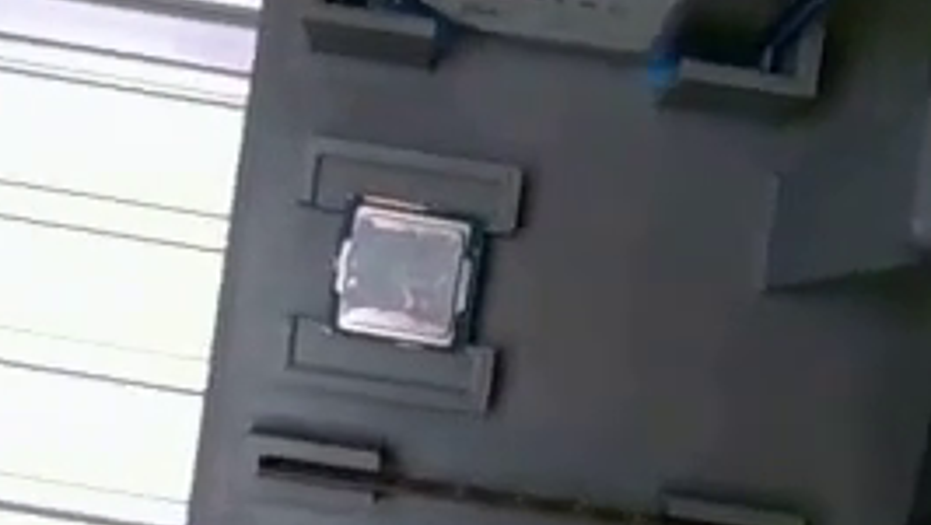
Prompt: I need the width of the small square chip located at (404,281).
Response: Approximately 35 millimeters

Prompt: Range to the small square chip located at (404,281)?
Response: Approximately 358 millimeters

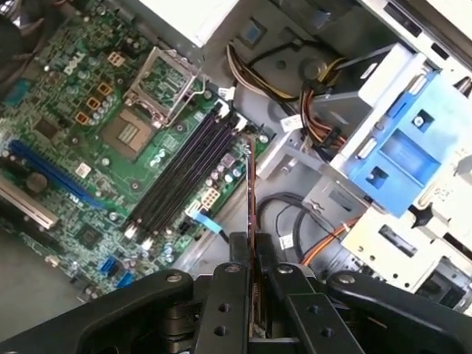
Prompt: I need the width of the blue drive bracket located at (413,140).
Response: Approximately 45 millimeters

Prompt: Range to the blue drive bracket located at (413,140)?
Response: Approximately 212 millimeters

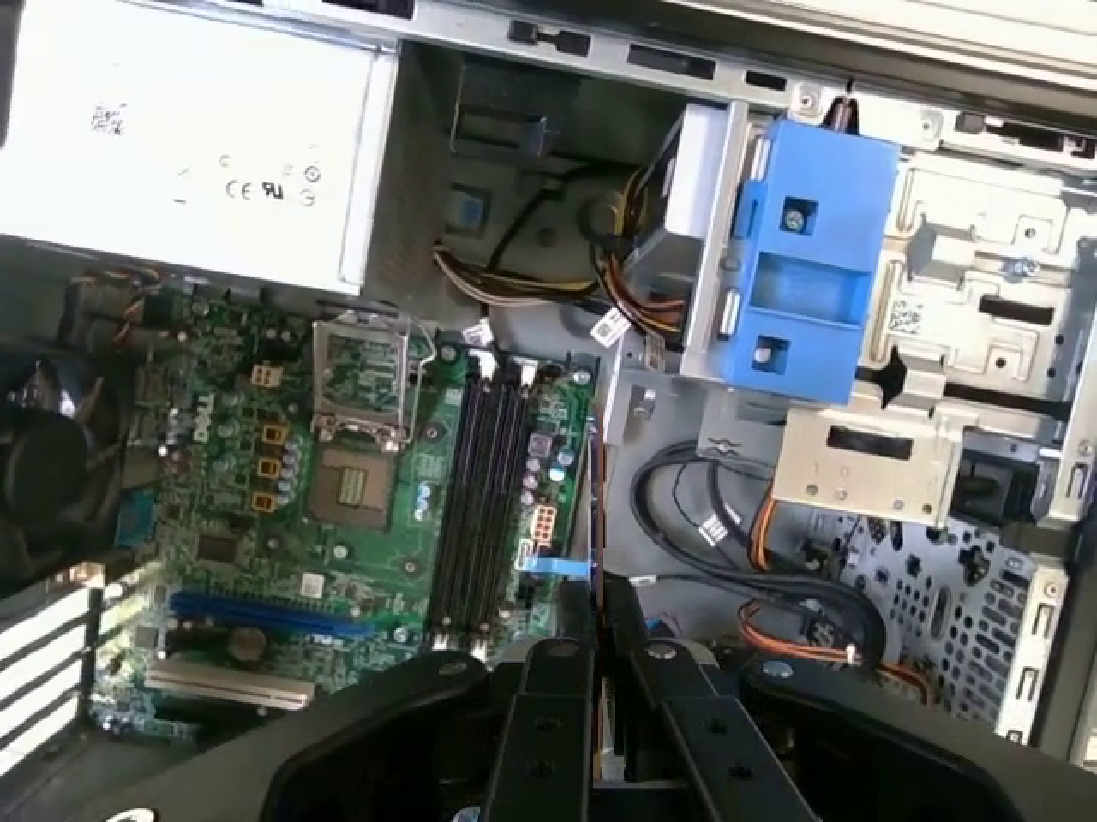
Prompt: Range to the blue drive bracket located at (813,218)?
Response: Approximately 208 millimeters

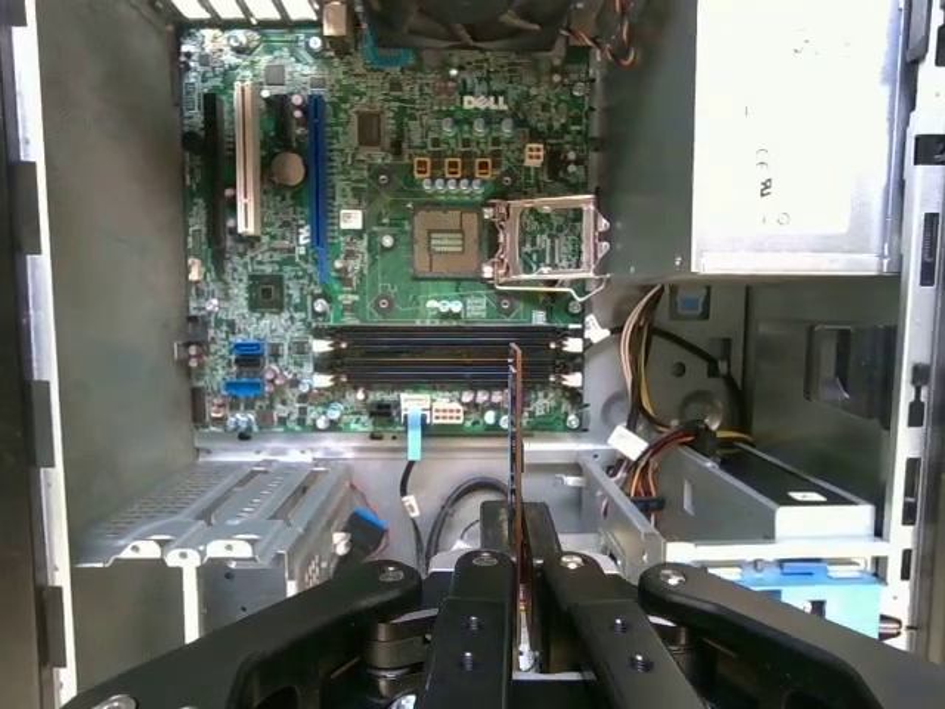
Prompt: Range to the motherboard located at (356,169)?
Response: Approximately 353 millimeters

